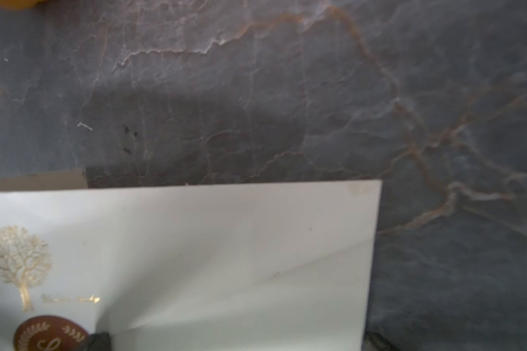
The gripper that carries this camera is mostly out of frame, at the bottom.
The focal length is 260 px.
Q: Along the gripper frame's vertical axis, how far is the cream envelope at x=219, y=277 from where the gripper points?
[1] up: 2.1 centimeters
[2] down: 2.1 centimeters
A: [1] up: 2.1 centimeters
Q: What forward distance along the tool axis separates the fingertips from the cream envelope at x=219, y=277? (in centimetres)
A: 1.0 centimeters
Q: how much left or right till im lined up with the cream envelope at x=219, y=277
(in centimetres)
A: Left: 0.6 centimeters
